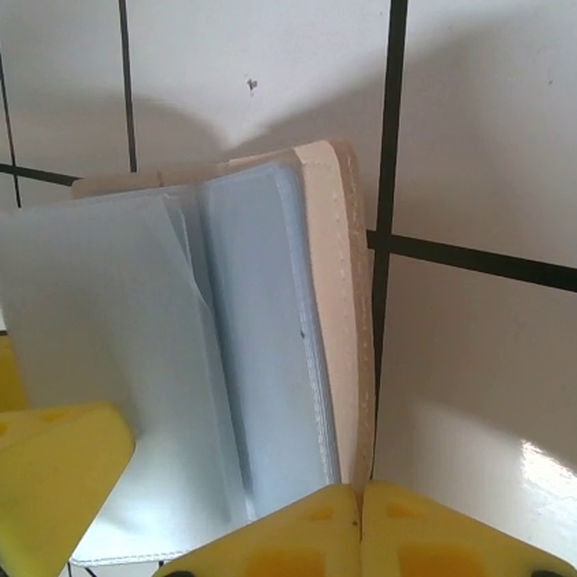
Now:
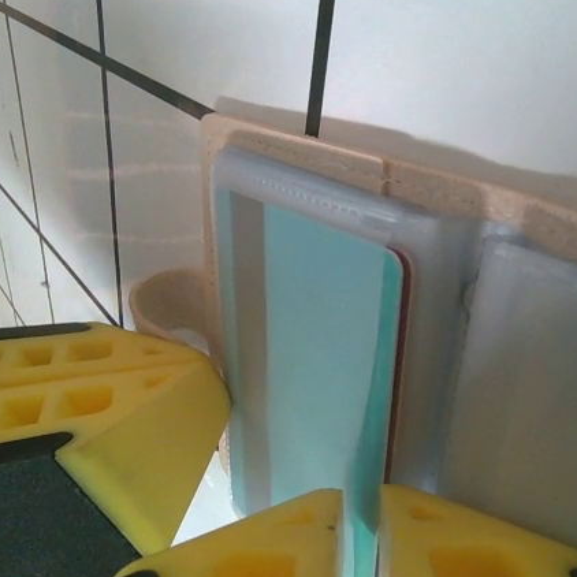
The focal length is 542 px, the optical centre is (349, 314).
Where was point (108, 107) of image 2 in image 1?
[20, 201]
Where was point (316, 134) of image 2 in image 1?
[135, 172]
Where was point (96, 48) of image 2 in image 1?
[9, 163]
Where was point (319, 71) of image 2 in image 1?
[131, 136]
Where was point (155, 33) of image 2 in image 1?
[45, 142]
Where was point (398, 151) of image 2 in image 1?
[171, 165]
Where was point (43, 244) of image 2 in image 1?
out of view
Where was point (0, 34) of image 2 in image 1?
out of view
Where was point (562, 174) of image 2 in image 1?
[230, 150]
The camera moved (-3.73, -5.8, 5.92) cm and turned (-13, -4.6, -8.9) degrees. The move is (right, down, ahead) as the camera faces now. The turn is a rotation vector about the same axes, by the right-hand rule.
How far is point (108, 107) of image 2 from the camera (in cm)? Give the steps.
In image 1: (20, 201)
Lens distortion: small
Corrected for the turn = (20, 201) rotated by (13, 4.6, 8.9) degrees = (83, 22)
Parallax in y = 22 - 107 = -85 px
Pixels from centre = 22 - 314 = -292 px
Depth = (focal length * move down - pixels from centre * move ahead) / parallax = (542 * (-5.8) - (-292) * 5.92) / (-85) = (-3143.6 - (-1728.64)) / (-85) = -1414.96 / (-85) = 16.6 cm
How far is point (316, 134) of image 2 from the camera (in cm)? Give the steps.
In image 1: (135, 172)
Lens distortion: small
Corrected for the turn = (135, 172) rotated by (13, 4.6, 8.9) degrees = (202, 5)
Parallax in y = 5 - 134 = -129 px
Pixels from centre = 5 - 314 = -309 px
Depth = (focal length * move down - pixels from centre * move ahead) / parallax = (542 * (-5.8) - (-309) * 5.92) / (-129) = (-3143.6 - (-1829.28)) / (-129) = -1314.32 / (-129) = 10.2 cm
